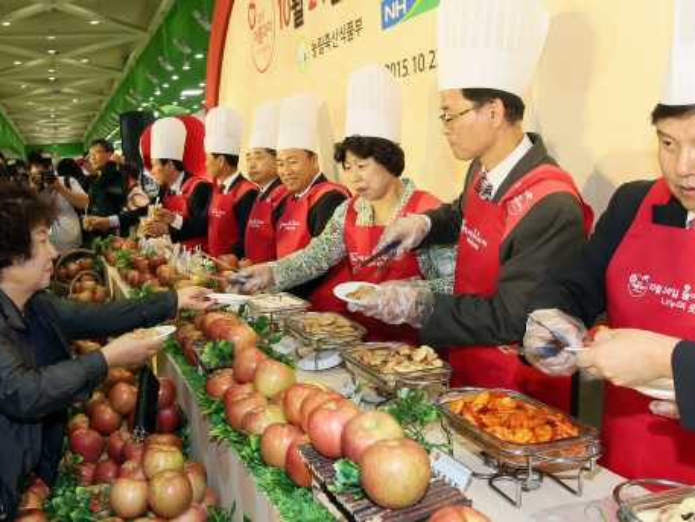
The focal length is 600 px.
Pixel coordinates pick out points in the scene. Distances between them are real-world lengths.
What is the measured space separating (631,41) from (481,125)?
73 cm

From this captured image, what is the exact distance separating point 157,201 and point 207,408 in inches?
231

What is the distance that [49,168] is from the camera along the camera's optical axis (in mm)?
8168

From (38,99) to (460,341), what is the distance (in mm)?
26797

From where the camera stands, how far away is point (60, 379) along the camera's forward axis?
178 centimetres

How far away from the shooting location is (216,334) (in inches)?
94.5

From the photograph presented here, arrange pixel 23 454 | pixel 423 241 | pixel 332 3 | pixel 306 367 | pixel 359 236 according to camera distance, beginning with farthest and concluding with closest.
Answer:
1. pixel 332 3
2. pixel 359 236
3. pixel 423 241
4. pixel 306 367
5. pixel 23 454

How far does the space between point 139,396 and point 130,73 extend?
19.1 meters

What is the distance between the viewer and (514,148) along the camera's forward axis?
2.29m

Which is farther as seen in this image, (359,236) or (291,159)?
(291,159)

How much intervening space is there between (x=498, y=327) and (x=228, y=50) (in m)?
6.95

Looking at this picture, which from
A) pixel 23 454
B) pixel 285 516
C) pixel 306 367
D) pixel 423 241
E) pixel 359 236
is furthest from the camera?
pixel 359 236

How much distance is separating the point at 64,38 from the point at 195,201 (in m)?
11.9

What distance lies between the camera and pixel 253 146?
16.2 ft

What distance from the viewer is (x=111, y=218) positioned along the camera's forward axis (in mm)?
7253

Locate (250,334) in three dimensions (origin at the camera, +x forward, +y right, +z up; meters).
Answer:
(2.28, -0.37, -0.28)

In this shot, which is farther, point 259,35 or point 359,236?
point 259,35

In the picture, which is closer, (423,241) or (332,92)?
(423,241)

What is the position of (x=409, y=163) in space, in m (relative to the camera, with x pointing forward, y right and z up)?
(4.08, 0.42, 0.66)

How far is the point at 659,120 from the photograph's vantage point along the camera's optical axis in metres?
1.58

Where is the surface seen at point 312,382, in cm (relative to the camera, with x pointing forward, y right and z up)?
(177, -10, -36)

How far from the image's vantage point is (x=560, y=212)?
6.46 feet

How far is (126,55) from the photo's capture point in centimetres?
1829
